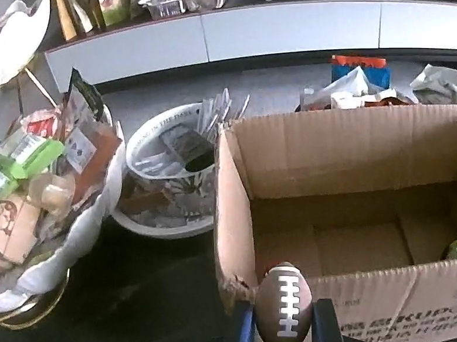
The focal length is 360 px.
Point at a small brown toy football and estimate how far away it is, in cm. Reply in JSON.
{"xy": [283, 309], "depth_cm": 11.2}
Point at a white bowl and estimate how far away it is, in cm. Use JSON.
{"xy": [170, 174], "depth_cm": 36.4}
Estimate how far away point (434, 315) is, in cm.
22.9
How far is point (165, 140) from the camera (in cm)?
43.2
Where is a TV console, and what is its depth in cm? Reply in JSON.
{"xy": [281, 28], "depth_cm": 119.0}
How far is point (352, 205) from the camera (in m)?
0.357
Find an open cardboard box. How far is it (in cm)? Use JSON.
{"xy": [399, 309], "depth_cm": 21.2}
